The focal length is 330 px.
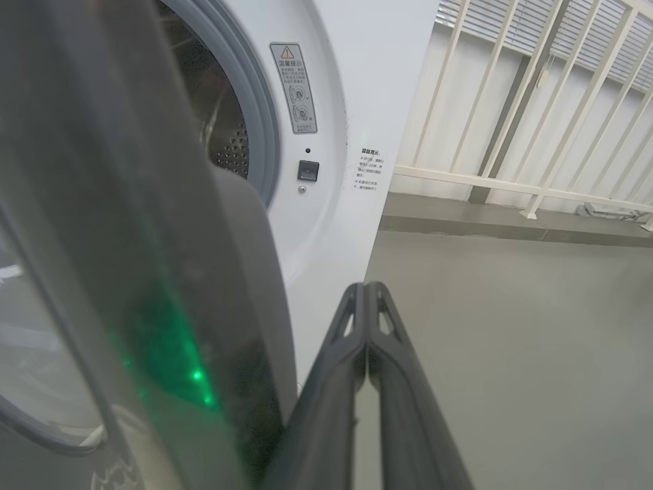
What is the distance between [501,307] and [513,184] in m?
0.790

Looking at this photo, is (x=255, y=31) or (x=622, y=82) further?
(x=622, y=82)

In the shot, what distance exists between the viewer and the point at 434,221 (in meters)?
1.446

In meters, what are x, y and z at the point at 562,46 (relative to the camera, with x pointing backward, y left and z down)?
(-1.275, -0.975, -0.830)

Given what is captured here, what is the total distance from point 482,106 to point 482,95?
71 mm

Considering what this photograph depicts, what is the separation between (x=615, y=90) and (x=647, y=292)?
0.975 m

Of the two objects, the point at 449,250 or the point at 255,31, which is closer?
the point at 255,31

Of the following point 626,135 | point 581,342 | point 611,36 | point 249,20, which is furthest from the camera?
point 626,135

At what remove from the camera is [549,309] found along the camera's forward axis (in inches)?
42.77

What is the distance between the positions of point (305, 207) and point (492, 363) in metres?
0.728

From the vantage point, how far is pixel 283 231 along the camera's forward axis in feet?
1.347

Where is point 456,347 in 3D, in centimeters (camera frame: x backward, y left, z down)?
(-86.5, -35.7, 28.4)

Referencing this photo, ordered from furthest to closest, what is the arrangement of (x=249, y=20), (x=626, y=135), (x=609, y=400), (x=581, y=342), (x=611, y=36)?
(x=626, y=135), (x=611, y=36), (x=581, y=342), (x=609, y=400), (x=249, y=20)

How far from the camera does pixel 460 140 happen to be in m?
1.453

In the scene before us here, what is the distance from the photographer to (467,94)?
1.358 metres

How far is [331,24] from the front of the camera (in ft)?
0.968

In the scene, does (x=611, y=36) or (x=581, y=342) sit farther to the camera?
(x=611, y=36)

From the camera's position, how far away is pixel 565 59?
1.307 m

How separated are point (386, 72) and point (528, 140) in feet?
4.993

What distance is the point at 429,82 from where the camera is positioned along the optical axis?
1.285 m

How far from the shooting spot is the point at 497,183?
153.7 cm

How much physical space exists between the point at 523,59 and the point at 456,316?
1138mm

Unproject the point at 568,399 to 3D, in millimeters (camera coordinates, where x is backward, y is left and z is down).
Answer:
(-750, -619, 395)
